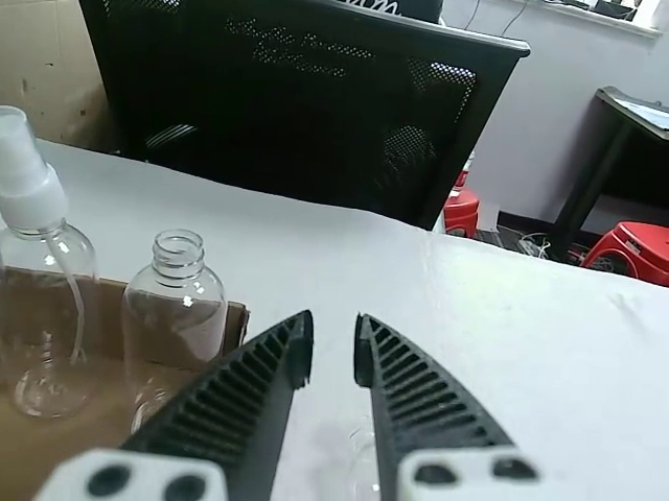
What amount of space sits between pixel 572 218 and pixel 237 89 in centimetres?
192.1

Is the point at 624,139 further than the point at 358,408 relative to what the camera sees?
Yes

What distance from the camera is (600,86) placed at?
201.6cm

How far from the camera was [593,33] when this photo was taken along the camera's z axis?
6.323ft

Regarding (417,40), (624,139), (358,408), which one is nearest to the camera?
(358,408)

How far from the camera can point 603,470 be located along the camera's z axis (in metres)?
0.293

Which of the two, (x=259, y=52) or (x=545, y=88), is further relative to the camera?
(x=545, y=88)

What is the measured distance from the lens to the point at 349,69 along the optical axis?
550 millimetres

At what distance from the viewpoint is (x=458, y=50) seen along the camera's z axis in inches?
19.69

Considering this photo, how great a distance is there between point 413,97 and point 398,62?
4.6 centimetres

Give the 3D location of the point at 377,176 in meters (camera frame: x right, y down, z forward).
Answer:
(0.048, -0.102, 0.646)

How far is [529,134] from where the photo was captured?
2.151 metres

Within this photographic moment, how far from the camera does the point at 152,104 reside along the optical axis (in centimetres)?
64.1

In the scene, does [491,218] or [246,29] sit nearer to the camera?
[246,29]

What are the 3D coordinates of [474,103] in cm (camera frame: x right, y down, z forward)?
(15.1, -17.0, 54.3)

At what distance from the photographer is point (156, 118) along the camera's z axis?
2.130 ft

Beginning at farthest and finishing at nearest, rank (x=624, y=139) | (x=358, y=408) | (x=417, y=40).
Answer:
(x=624, y=139)
(x=417, y=40)
(x=358, y=408)

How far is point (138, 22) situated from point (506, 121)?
1.883 metres

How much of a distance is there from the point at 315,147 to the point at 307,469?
1.517 ft

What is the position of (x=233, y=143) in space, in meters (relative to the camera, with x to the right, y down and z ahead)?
(-0.153, -0.151, 0.661)

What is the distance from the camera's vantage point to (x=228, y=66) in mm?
585

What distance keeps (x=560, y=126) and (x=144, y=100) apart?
77.36 inches

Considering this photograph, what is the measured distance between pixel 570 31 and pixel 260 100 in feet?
6.010
